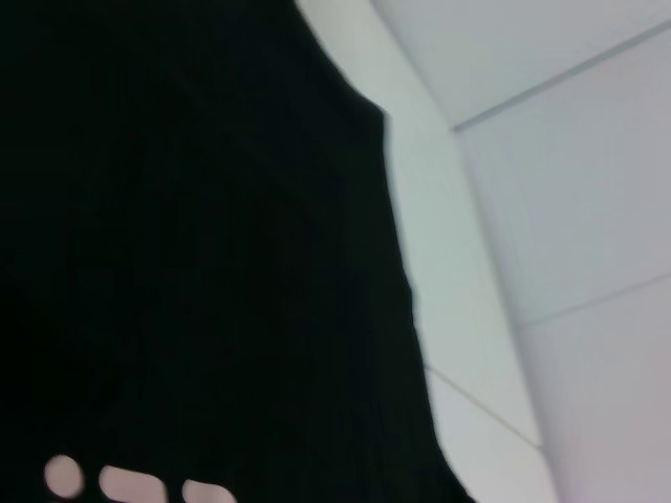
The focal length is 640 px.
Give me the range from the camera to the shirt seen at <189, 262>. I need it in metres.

0.30 m

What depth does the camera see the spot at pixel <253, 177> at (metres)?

0.39 m

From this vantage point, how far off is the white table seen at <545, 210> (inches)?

37 in

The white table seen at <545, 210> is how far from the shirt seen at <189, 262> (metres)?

0.75 m

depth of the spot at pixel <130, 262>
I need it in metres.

0.27 m

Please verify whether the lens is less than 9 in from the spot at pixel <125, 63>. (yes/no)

no

